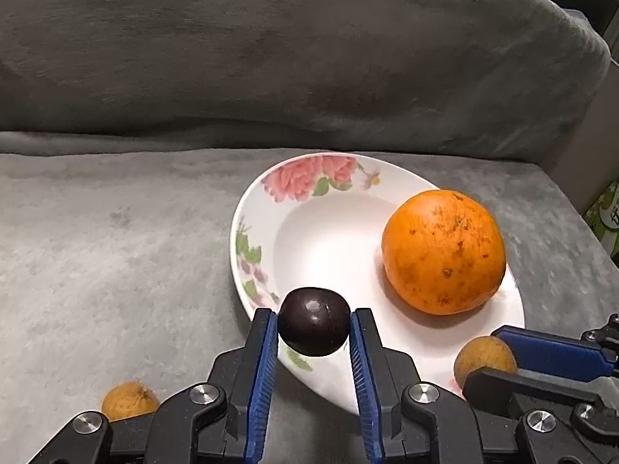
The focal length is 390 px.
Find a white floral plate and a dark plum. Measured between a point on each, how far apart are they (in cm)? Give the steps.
White floral plate: pixel (315, 235), depth ≈ 23.3 cm
Dark plum: pixel (312, 320), depth ≈ 11.5 cm
Gap in the image plane ≈ 2.1 cm
Depth gap = 23.3 - 11.5 = 11.8 cm
Straight-line distance = sqrt(gap in the image plane^2 + depth gap^2) = sqrt(2.1^2 + 11.8^2) = 12.0 cm
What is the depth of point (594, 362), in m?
0.127
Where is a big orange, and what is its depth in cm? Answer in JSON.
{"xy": [442, 251], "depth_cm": 19.2}
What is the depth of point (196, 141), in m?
0.268
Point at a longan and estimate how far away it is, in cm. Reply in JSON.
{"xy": [129, 401], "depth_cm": 12.4}
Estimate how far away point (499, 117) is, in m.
0.359
